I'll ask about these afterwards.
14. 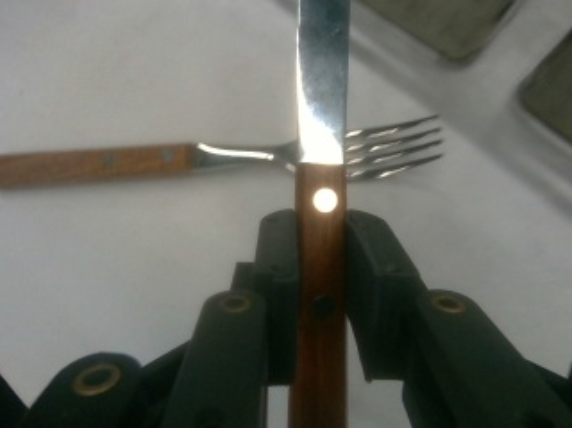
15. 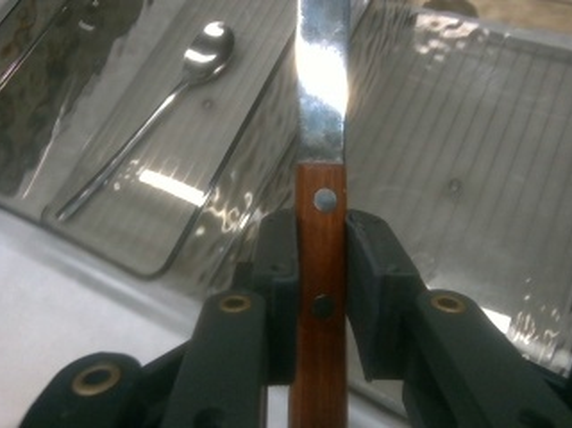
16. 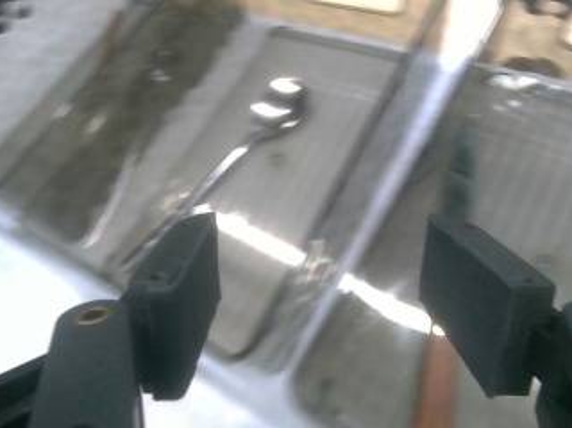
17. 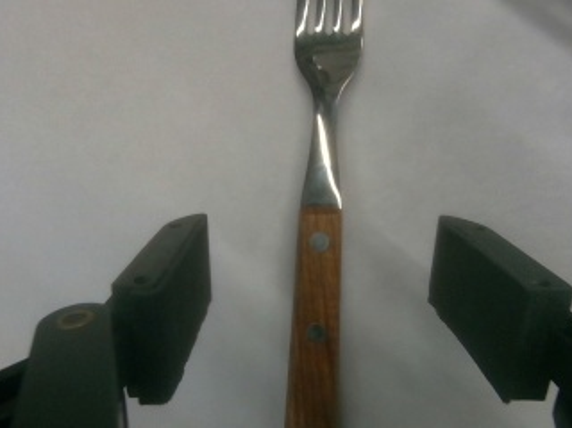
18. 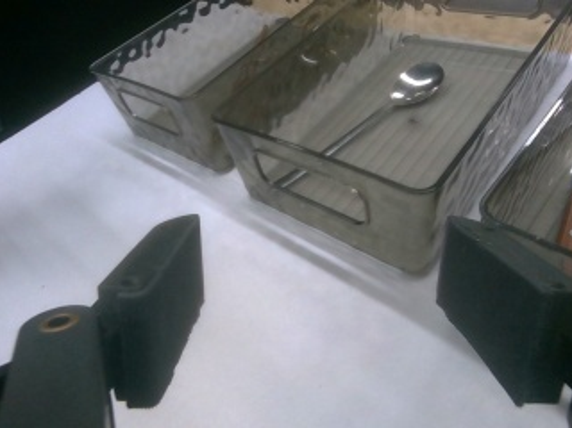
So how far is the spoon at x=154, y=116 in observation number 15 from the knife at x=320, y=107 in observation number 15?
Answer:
Approx. 0.231 meters
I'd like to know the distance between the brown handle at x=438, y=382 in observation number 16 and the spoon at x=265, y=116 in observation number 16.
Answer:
Approx. 0.205 meters
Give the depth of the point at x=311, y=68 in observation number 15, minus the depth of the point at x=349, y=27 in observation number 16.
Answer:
-0.228 meters
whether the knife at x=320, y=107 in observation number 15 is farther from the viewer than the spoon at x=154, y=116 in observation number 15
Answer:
No
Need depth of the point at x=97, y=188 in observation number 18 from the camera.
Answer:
Approx. 0.362 meters
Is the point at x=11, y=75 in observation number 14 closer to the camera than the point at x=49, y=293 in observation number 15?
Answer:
Yes
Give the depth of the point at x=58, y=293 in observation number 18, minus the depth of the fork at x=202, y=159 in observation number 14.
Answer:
0.117 meters
